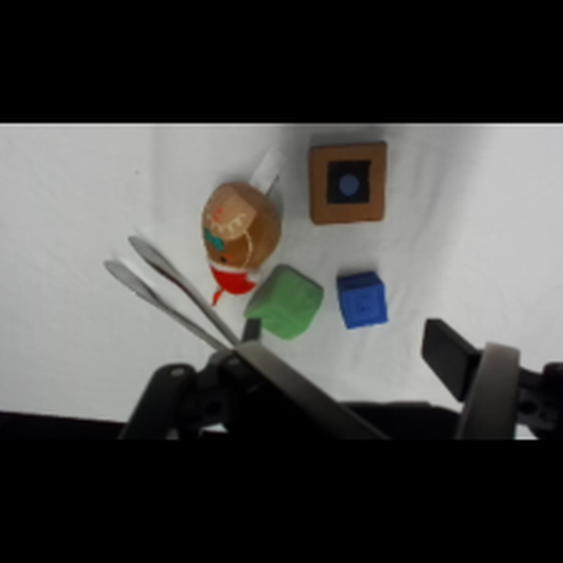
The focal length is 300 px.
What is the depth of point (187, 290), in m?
0.44
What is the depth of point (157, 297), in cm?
46.0
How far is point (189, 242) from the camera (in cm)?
43.1
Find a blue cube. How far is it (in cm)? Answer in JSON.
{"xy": [360, 300], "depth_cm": 39.9}
